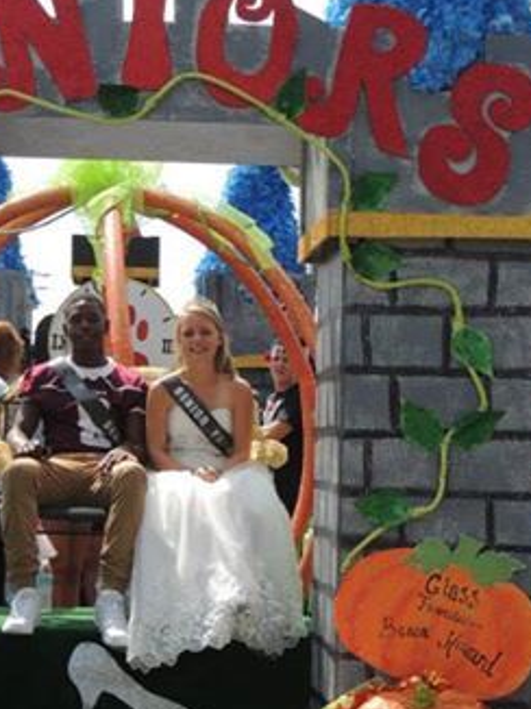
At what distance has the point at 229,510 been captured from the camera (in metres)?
5.22

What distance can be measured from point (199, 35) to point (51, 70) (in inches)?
20.0

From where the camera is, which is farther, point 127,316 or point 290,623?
point 127,316

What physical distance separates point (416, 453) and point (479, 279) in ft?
2.06

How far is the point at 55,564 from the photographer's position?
6907 millimetres

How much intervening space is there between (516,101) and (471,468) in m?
1.24

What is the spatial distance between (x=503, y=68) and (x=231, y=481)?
1.76 meters

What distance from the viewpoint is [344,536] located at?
15.6 ft

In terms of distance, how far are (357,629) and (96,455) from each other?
1729 millimetres

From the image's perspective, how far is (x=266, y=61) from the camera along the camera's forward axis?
4.84m

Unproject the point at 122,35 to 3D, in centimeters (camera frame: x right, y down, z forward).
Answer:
(-48, -107, 481)

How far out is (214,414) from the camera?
224 inches

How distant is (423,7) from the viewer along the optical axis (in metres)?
4.87

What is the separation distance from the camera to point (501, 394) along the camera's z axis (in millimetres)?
4825

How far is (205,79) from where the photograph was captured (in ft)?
15.7

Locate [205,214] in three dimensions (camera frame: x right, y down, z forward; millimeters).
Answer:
(-341, -796, 8133)

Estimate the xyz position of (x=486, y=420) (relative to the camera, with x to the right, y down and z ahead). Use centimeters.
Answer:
(73, 22, 474)

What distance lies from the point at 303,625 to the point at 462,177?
1.71m

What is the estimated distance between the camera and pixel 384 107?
15.8 feet

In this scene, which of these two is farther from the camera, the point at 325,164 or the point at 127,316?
the point at 127,316

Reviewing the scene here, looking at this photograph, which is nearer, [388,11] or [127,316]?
[388,11]
